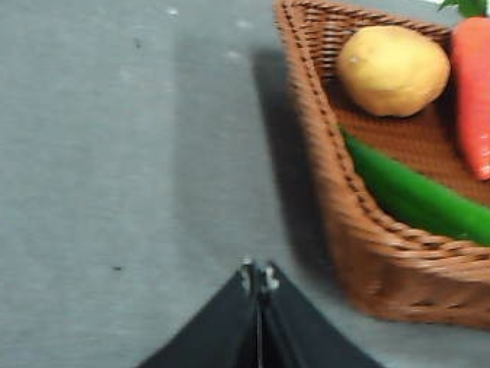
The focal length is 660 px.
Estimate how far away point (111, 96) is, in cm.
42.3
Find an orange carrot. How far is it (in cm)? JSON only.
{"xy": [480, 92], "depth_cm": 46.0}
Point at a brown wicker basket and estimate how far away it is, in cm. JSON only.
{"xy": [394, 259], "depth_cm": 26.1}
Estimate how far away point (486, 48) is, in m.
0.481
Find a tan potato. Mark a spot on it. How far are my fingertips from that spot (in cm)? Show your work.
Where the fingertips would meet: at (259, 284), depth ~ 13.3 cm
Tan potato: at (391, 69), depth ~ 43.7 cm
Ahead = object depth - fingertip depth = 43.7 - 13.3 = 30.4 cm
Right of the fingertips ~ 8.8 cm
Down from the fingertips ~ -8.1 cm
Total distance = sqrt(ahead**2 + right**2 + down**2) = sqrt(30.4**2 + 8.8**2 + (-8.1)**2) = 32.7 cm
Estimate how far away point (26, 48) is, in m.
0.446
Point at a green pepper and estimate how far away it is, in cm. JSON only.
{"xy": [445, 207], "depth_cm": 34.0}
